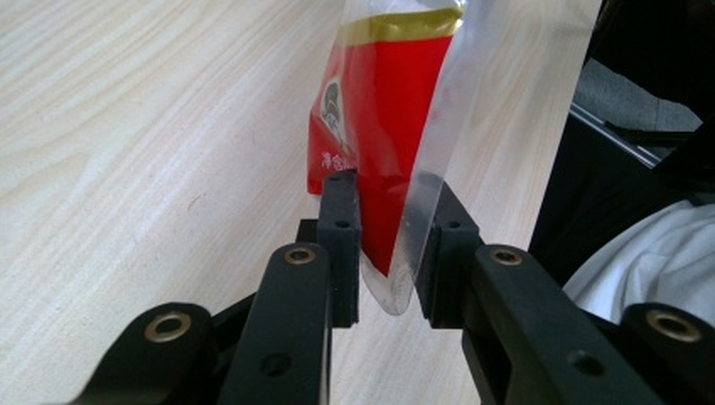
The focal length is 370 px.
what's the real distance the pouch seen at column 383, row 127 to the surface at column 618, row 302 0.307 metres
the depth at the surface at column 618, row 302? 0.292 metres
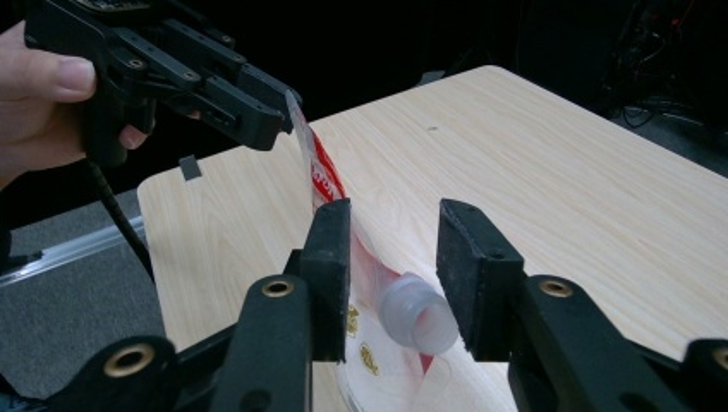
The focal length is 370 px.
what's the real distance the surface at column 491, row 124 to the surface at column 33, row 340 1.219 metres
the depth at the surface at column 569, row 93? 1.483 metres
